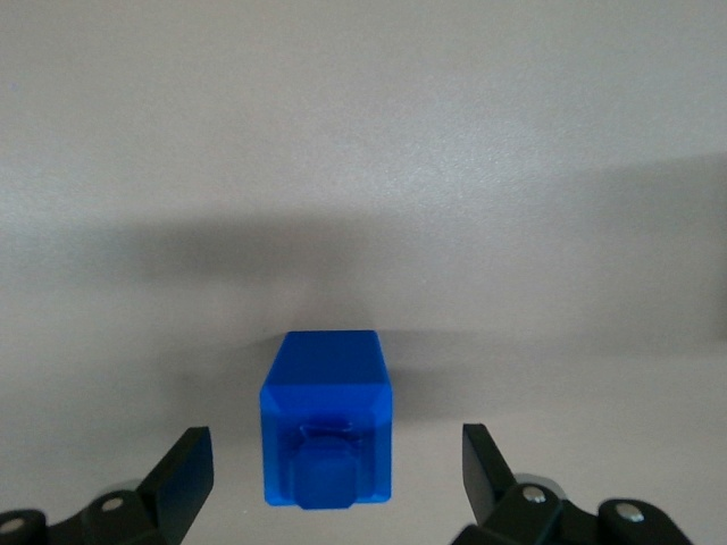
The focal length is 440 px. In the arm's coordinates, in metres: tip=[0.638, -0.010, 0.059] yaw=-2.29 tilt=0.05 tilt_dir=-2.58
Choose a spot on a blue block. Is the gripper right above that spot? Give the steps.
Blue block: at (326, 400)
Going straight down, the gripper lands at: (341, 423)
Offset right in the image ≈ -0.004 m
Offset up in the image ≈ 0.011 m
Image right, in the arm's axes = (cos(yaw), sin(yaw)) = (cos(-2.29), sin(-2.29)) = (-0.659, -0.752)
Image up, in the arm's axes = (-sin(yaw), cos(yaw)) = (0.752, -0.659)
Move = offset right · image right + offset up · image up = -0.004 · (-0.659, -0.752) + 0.011 · (0.752, -0.659) = (0.011, -0.004) m
Goal = tip + move = (0.638, -0.010) + (0.011, -0.004) = (0.649, -0.014) m
Distance to move = √(0.011² + (-0.004)²) = 0.012 m
Lined up (within 0.02 m)? 0.012 < 0.02, so yes
